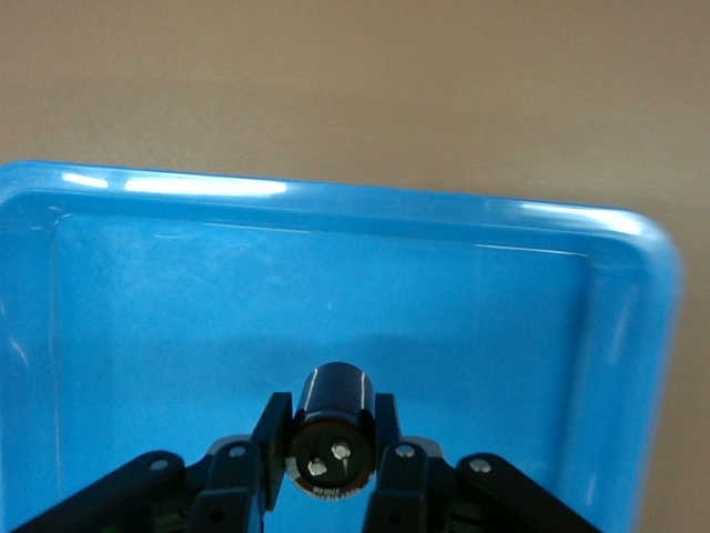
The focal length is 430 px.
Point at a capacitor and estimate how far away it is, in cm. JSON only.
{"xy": [331, 452], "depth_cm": 13.3}
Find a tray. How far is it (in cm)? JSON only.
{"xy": [169, 299], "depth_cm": 22.4}
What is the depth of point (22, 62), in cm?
20.5
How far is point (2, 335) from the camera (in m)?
0.203
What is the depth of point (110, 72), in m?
0.207
